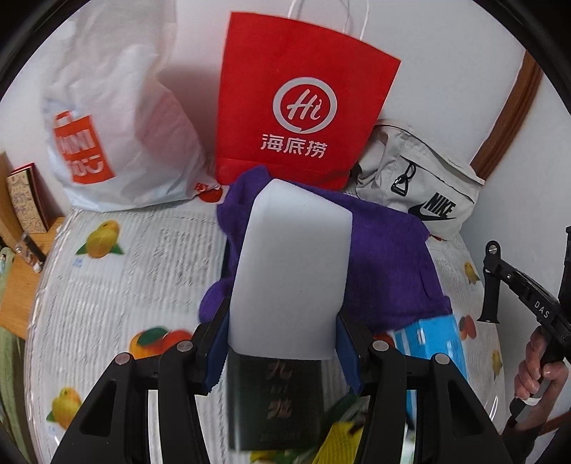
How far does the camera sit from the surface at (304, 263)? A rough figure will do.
10 cm
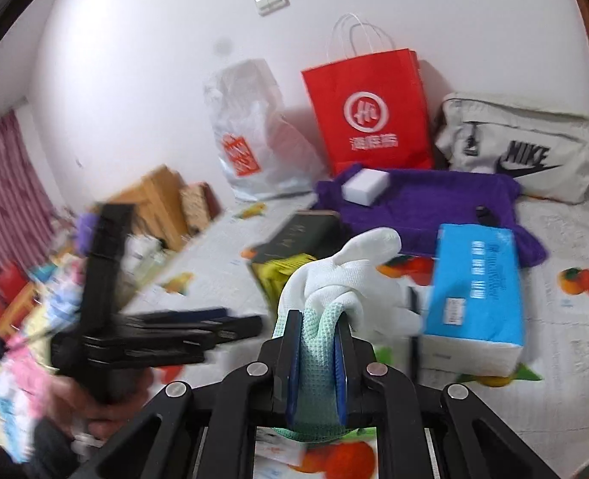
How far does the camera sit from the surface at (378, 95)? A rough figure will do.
43 cm
